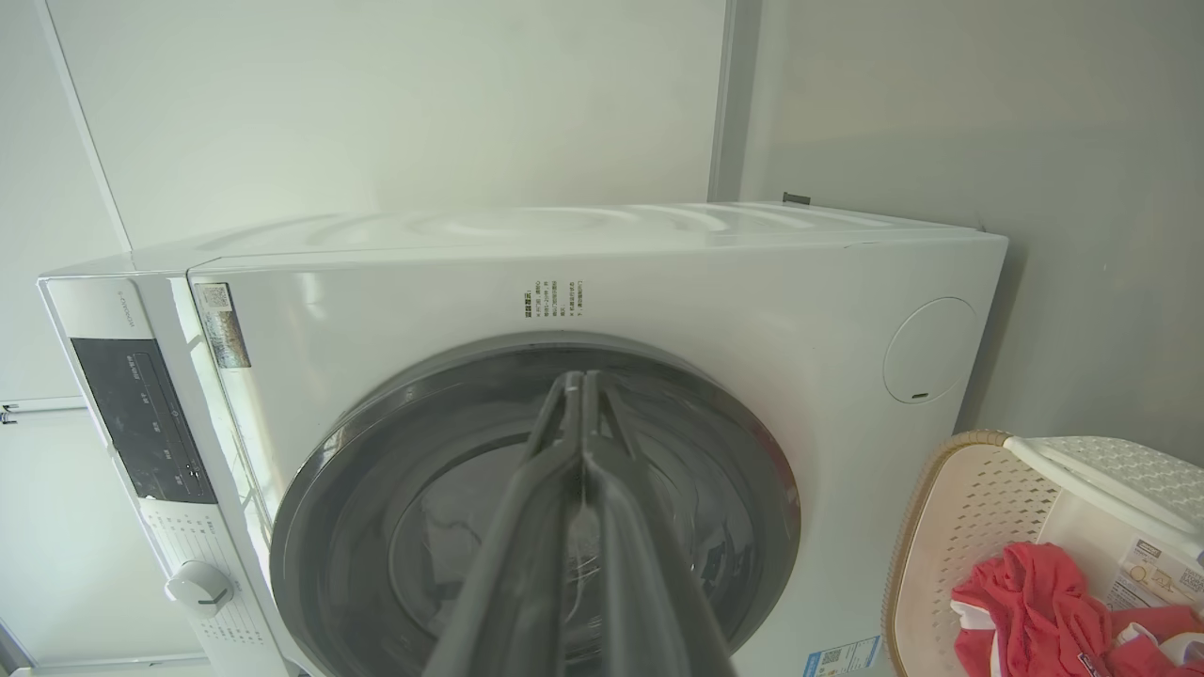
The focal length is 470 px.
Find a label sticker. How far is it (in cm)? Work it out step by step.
Position in the image: (553, 297)
Edges: (523, 299), (584, 296)
Apparent size = sqrt((584 - 523)^2 + (299 - 296)^2) = 61 px
True size: about 4.6 cm
Distance = focal length * true size / apparent size = 470 * 4.6 / 61 = 35.4 cm
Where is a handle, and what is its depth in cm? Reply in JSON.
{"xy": [1110, 495], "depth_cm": 24.9}
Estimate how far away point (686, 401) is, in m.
0.386
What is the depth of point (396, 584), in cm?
44.1
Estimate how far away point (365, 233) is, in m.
0.431
